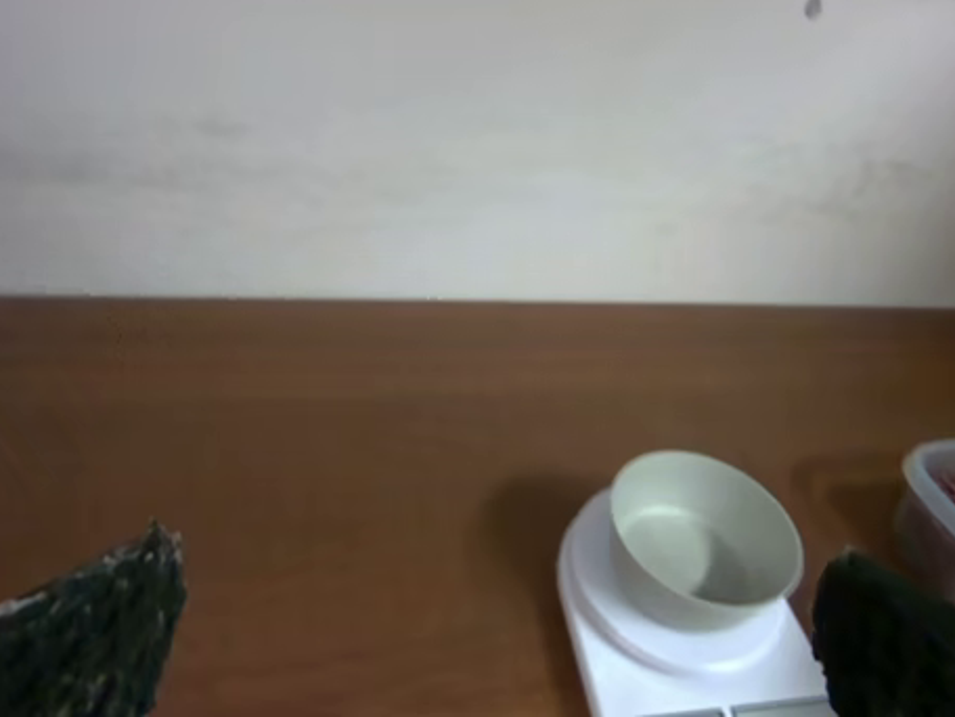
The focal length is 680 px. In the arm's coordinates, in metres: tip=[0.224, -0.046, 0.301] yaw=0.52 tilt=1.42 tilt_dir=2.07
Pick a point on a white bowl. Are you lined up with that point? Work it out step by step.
White bowl: at (706, 541)
Where the gripper would land if lowered vertically: below the image
Offset right in the image ≈ 0.178 m
Offset up in the image ≈ 0.245 m
Image right, in the arm's axes = (cos(yaw), sin(yaw)) = (cos(0.52), sin(0.52)) = (0.868, 0.497)
Image up, in the arm's axes = (-sin(yaw), cos(yaw)) = (-0.497, 0.868)
Move = offset right × image right + offset up × image up = 0.178 × (0.868, 0.497) + 0.245 × (-0.497, 0.868) = (0.033, 0.301) m
Target = tip + move = (0.224, -0.046) + (0.033, 0.301) = (0.257, 0.255) m
Distance to move = √(0.033² + 0.301²) = 0.303 m
Lined up (within 0.02 m)? 0.303 ≥ 0.02, so no
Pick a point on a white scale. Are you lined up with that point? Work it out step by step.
White scale: at (660, 671)
Where the gripper would land if lowered vertically: below the image
Offset right in the image ≈ 0.137 m
Offset up in the image ≈ 0.160 m
Image right, in the arm's axes = (cos(yaw), sin(yaw)) = (cos(0.52), sin(0.52)) = (0.868, 0.497)
Image up, in the arm's axes = (-sin(yaw), cos(yaw)) = (-0.497, 0.868)
Move = offset right × image right + offset up × image up = 0.137 × (0.868, 0.497) + 0.160 × (-0.497, 0.868) = (0.039, 0.207) m
Target = tip + move = (0.224, -0.046) + (0.039, 0.207) = (0.263, 0.161) m
Distance to move = √(0.039² + 0.207²) = 0.211 m
Lined up (within 0.02 m)? 0.211 ≥ 0.02, so no
